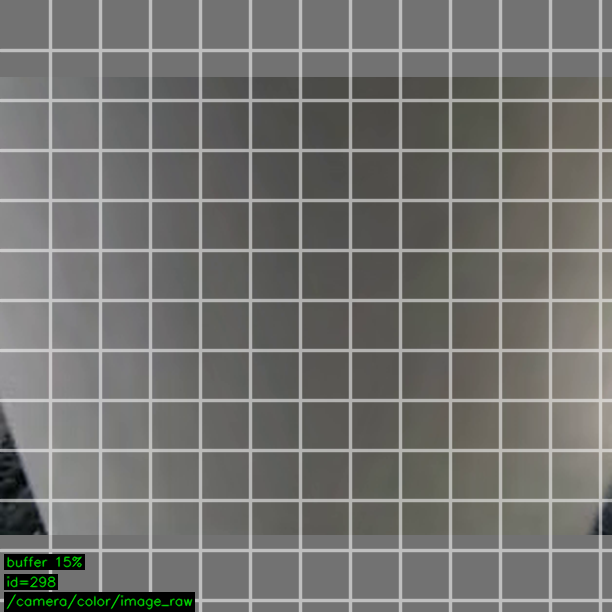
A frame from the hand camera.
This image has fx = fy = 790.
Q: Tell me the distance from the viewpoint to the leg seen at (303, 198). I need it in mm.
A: about 43 millimetres
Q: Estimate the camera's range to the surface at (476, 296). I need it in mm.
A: about 49 millimetres
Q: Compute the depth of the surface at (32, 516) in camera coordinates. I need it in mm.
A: about 63 millimetres
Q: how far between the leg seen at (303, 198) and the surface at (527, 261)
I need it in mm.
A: about 14 millimetres
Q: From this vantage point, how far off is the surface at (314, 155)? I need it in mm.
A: about 42 millimetres
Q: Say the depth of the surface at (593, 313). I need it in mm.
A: about 53 millimetres
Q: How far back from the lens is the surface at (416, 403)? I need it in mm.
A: about 54 millimetres
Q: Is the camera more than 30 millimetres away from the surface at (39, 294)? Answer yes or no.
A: yes
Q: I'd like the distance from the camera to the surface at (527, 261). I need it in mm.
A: about 49 millimetres
